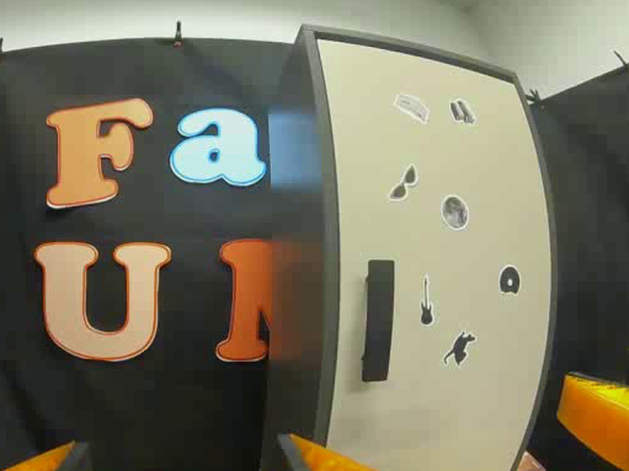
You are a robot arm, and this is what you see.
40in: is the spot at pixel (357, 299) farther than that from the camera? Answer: no
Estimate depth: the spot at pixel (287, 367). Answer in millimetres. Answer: Its depth is about 576mm.
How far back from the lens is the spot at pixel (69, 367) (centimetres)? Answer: Somewhere near 72.5cm.
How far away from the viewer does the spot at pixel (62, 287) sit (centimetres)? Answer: 74.6cm or so.
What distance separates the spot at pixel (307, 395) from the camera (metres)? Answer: I'd estimate 0.456m.
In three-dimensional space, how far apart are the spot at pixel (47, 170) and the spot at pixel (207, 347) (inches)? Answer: roughly 24.5in
